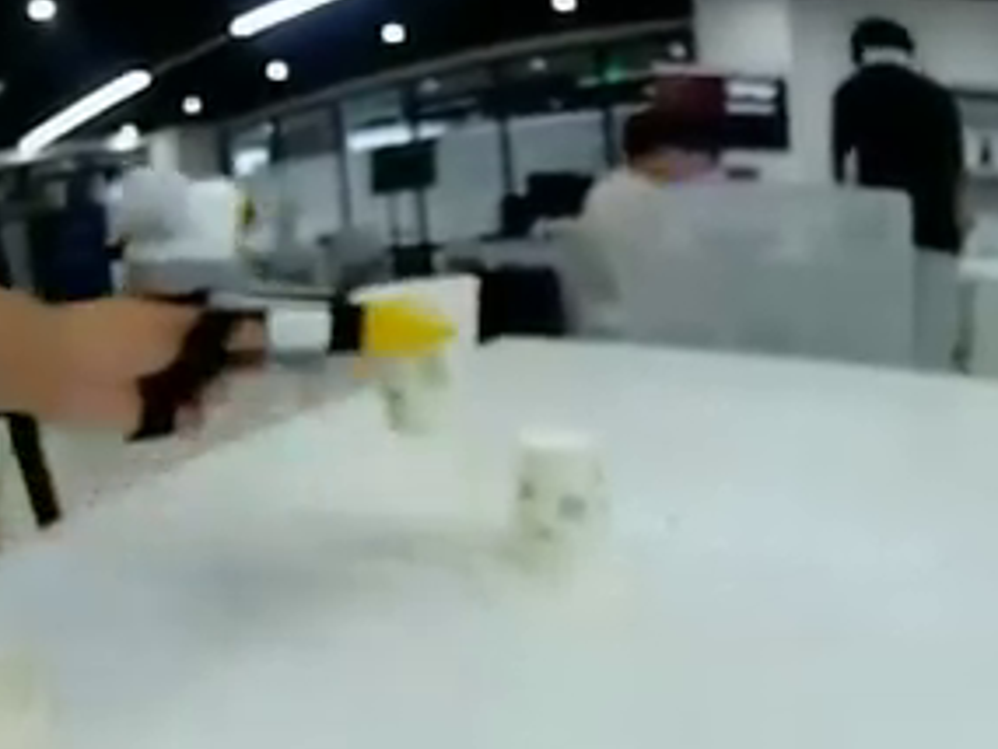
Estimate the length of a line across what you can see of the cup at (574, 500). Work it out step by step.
True size ≈ 5.9 cm
Edge pixels: (516, 500), (607, 500)
Size in pixels = 607 − 516 = 91 px
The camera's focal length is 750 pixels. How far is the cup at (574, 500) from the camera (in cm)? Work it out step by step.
Distance from the camera = focal length × true size ÷ size in pixels = 750 × 5.9 ÷ 91 = 48.6 cm
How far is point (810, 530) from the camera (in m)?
0.491
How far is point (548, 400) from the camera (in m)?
0.863
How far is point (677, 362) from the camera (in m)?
1.006
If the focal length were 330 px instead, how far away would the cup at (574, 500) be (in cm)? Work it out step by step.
Distance from the camera = focal length × true size ÷ size in pixels = 330 × 5.9 ÷ 91 = 21.4 cm
